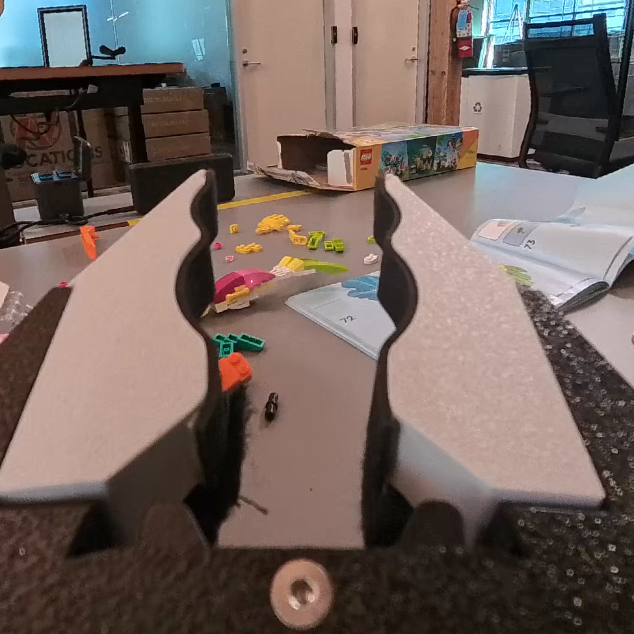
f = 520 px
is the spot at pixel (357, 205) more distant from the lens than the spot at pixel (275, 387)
Yes.
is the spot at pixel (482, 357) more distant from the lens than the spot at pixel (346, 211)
No.
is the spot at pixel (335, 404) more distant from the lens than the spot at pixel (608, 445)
Yes.
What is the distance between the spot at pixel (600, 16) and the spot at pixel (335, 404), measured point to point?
2.092 metres.
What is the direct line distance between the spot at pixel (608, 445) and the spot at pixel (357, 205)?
0.577 metres.
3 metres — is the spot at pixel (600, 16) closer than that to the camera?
Yes.
